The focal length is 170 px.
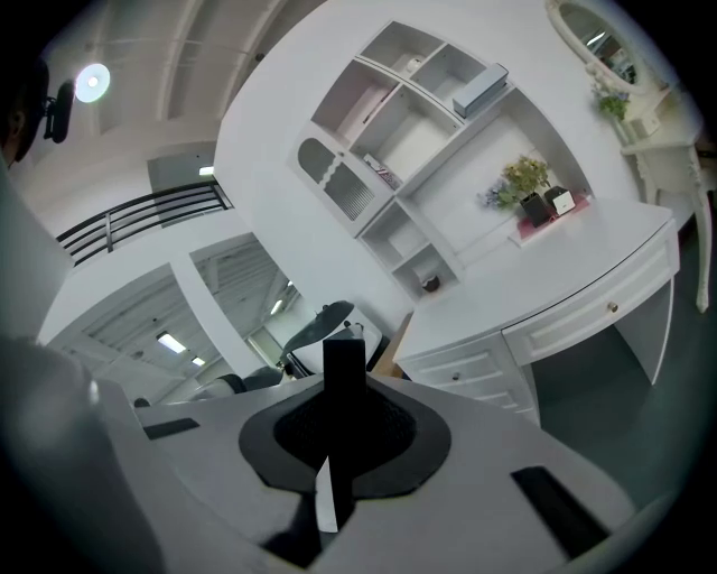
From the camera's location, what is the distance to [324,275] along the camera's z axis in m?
1.502

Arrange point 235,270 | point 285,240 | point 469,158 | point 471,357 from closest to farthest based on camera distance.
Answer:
point 471,357 → point 469,158 → point 285,240 → point 235,270

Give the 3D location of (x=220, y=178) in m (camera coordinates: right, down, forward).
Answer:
(-1.937, -1.529, 1.747)

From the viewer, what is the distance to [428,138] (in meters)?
0.661

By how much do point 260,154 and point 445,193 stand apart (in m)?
1.642

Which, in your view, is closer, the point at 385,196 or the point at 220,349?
the point at 385,196

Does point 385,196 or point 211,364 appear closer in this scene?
point 385,196

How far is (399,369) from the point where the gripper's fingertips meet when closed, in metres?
0.720

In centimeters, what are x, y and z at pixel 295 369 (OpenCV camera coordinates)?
(-42.6, 56.1, 105.1)

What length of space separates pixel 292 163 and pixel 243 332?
575.4cm

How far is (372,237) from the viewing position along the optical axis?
3.086 ft

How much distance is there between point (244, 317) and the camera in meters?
4.270

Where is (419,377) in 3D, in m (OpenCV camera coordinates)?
(0.238, 0.346, 0.584)

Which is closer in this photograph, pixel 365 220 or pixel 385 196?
pixel 385 196

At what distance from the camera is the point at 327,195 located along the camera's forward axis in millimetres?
827

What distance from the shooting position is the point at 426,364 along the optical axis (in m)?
0.539

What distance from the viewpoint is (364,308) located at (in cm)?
143.0

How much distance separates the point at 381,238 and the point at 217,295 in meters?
2.974

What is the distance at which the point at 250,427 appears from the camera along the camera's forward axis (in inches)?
1.81

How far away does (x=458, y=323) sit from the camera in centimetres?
50.4

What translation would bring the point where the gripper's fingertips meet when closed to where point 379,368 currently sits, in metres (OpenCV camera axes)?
(0.113, 0.346, 0.676)

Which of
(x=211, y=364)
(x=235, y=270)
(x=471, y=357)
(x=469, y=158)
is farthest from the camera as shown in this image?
(x=211, y=364)

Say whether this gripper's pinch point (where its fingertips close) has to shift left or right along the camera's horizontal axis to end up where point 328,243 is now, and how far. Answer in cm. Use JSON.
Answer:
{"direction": "left", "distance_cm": 22.4}

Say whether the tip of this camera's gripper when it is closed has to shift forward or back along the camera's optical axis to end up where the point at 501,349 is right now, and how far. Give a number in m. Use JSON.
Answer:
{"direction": "forward", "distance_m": 0.266}

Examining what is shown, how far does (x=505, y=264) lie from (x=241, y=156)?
242.7 centimetres

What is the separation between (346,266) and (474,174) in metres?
1.030

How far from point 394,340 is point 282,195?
1.474m
